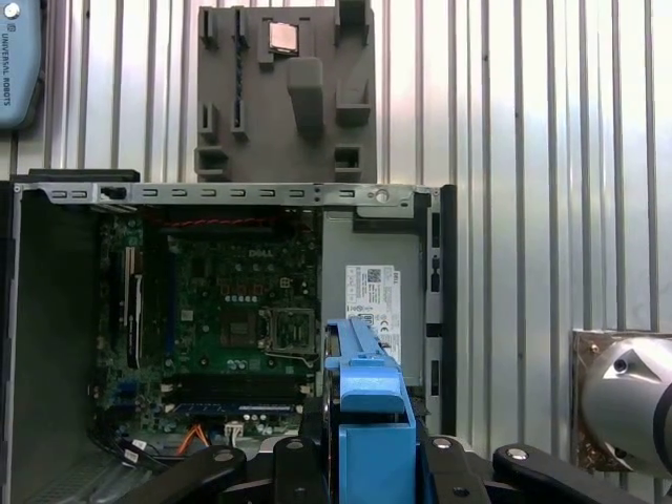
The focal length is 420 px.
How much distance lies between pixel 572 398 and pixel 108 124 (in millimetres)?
634

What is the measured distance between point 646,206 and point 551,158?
127 mm

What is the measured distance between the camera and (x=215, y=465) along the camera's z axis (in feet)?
0.336

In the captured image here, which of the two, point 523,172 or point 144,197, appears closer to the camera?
point 144,197

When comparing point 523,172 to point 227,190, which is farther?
point 523,172

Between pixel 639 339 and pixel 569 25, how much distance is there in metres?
0.381

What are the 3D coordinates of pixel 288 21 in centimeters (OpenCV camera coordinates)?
(-5.3, -27.6, 48.5)

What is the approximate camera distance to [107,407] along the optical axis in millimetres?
448

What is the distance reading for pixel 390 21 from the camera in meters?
0.499

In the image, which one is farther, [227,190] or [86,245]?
[86,245]

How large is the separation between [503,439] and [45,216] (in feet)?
1.714

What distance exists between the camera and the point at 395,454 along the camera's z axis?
0.116 meters

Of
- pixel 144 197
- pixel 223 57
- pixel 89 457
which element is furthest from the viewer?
pixel 223 57

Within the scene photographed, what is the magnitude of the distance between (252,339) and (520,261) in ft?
1.055

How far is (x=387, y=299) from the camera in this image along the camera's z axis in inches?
12.75

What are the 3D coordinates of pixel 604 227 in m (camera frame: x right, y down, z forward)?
(0.322, -0.035, 0.490)

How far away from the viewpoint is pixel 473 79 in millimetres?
497

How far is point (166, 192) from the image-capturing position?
0.310 meters

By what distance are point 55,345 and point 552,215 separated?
540 mm

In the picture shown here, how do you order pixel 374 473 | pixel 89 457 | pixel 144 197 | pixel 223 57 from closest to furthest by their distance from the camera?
pixel 374 473, pixel 144 197, pixel 89 457, pixel 223 57

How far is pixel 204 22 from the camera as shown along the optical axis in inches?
18.34

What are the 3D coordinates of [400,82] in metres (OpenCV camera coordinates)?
(0.080, -0.208, 0.496)

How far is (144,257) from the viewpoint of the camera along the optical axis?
15.63 inches
